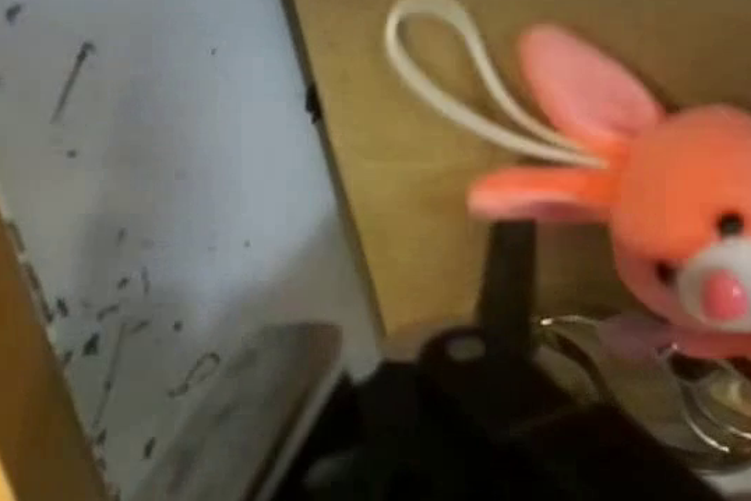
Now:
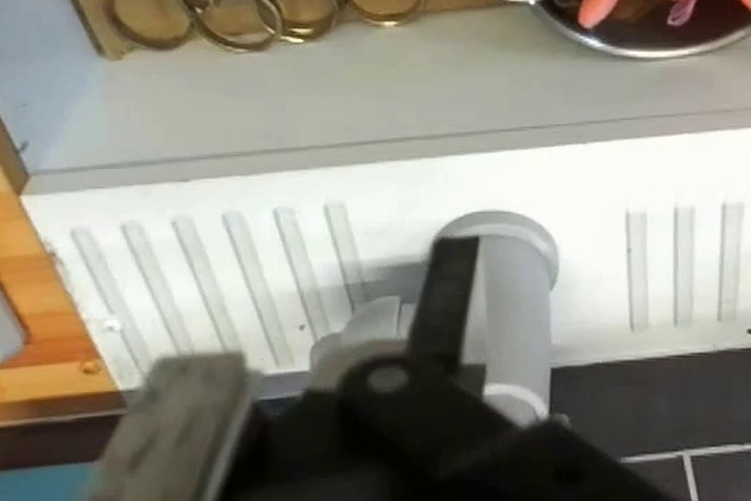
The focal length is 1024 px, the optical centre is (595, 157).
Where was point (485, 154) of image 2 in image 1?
out of view
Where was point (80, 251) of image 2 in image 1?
out of view
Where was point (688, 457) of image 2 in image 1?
out of view
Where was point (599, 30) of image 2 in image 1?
out of view
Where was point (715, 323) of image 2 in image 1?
out of view
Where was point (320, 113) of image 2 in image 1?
out of view
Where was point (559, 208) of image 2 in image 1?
out of view
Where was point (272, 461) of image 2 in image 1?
on the gripper
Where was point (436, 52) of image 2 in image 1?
out of view
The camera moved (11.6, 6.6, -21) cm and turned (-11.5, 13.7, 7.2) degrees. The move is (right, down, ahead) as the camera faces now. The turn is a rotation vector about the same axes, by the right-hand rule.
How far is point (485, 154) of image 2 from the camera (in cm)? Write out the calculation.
Same point in image 1: out of view, so can't triangulate
Depth by eye ~ 36.1 cm
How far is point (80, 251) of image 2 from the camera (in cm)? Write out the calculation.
Same point in image 1: out of view, so can't triangulate
Depth by eye ~ 37.5 cm
